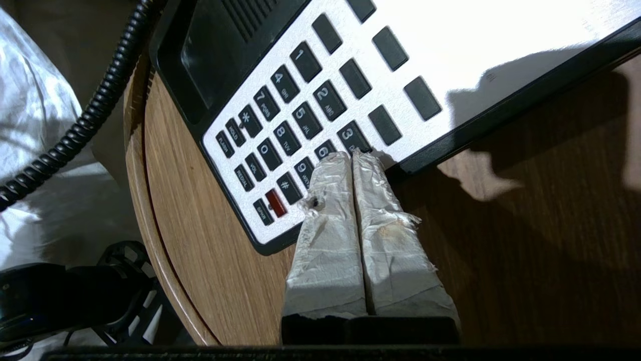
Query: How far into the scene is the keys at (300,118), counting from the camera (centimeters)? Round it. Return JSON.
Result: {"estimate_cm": 14}
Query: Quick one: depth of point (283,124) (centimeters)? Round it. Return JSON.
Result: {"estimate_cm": 15}
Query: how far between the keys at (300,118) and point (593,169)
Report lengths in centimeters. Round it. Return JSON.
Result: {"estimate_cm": 12}
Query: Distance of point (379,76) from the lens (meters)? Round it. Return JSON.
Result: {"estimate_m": 0.12}
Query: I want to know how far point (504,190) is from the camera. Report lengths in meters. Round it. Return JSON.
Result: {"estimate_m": 0.15}
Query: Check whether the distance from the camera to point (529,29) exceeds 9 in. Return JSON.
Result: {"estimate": false}
